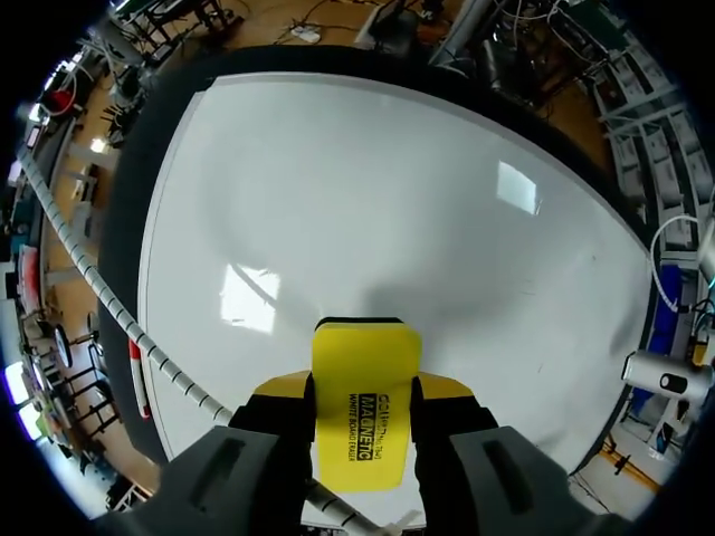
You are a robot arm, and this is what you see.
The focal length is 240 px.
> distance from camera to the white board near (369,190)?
Roughly 6.9 inches.
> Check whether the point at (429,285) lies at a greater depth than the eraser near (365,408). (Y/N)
Y
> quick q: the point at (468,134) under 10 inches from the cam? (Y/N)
Y
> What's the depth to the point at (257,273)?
It's about 6.9 inches away.
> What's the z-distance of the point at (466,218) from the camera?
Close to 7.2 inches.
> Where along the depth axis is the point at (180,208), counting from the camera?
It's about 6.6 inches away.
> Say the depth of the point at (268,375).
About 7.0 inches.
